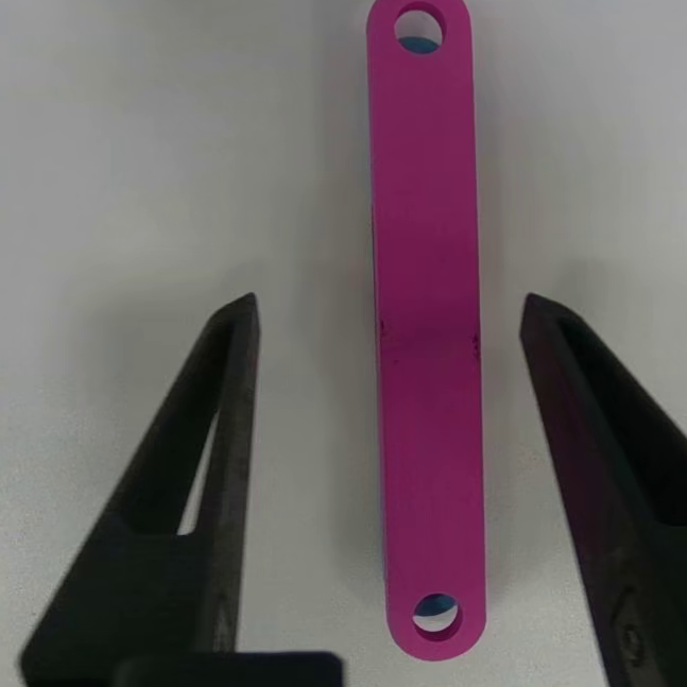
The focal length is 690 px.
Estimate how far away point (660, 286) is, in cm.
14.7
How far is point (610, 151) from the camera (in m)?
0.145
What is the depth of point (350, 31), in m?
0.141
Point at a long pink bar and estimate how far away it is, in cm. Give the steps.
Position in the image: (421, 98)
Edges: (378, 322), (479, 318)
Span in the image = sqrt((479 - 378)^2 + (322 - 318)^2) = 101 px
Real span ≈ 1.9 cm
Distance = focal length * real span / span in the image = 690 * 1.9 / 101 = 13.0 cm
